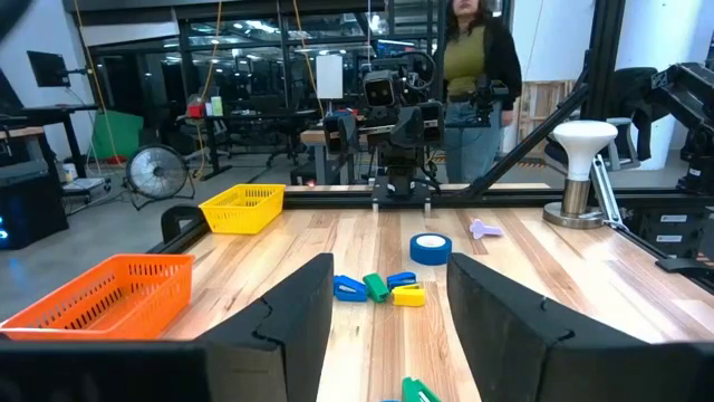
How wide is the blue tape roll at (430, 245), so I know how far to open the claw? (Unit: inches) 2.3 in wide.
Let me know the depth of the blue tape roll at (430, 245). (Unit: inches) Its depth is about 21.1 in.
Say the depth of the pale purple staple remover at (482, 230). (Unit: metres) Around 0.621 m.
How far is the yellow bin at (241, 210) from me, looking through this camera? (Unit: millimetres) About 640 mm from the camera.
